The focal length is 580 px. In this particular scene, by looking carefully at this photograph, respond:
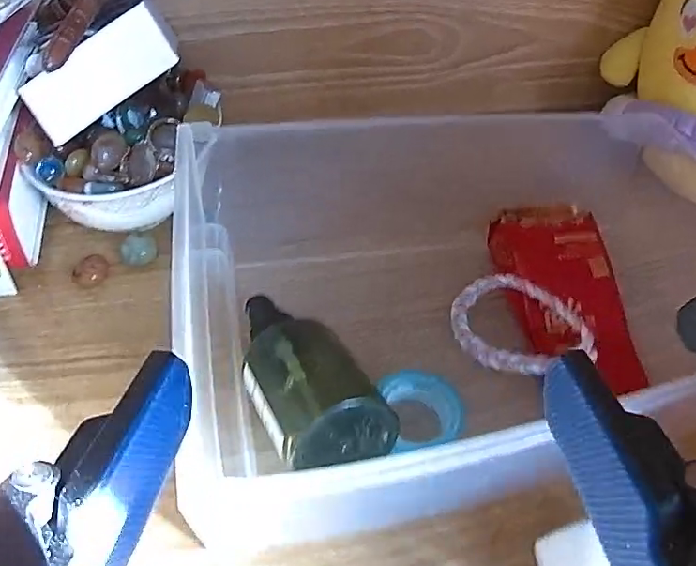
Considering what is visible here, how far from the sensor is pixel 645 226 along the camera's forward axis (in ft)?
1.017

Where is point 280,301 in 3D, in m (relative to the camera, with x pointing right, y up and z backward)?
(-0.032, -0.009, -0.275)

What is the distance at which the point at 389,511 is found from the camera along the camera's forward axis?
190mm

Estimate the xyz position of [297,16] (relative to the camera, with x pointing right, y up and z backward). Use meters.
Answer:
(-0.030, 0.154, -0.309)

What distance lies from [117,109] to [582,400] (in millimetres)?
249

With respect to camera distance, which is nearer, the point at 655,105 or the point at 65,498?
the point at 65,498

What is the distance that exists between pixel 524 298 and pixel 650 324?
0.081 meters

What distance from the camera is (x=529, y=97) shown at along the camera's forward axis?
1.297 ft

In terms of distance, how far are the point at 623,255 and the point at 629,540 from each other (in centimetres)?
27.1

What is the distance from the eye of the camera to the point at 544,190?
0.993ft

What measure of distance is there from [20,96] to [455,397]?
0.800 ft

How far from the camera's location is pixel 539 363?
243 mm

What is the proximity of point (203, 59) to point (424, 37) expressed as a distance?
139 millimetres

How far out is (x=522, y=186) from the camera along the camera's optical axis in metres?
0.296

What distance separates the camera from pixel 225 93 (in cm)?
33.2

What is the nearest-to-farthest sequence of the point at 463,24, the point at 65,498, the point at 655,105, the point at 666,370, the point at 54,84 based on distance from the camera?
the point at 65,498 < the point at 54,84 < the point at 666,370 < the point at 655,105 < the point at 463,24

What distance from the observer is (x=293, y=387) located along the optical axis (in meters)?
0.193

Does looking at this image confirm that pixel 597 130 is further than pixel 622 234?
No

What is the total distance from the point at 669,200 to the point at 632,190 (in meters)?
0.031

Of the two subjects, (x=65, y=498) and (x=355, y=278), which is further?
(x=355, y=278)

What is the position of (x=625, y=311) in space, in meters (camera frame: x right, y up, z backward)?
(0.147, -0.018, -0.283)

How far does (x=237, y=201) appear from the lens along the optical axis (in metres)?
0.267

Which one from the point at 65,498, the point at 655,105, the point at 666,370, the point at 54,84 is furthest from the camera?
the point at 655,105
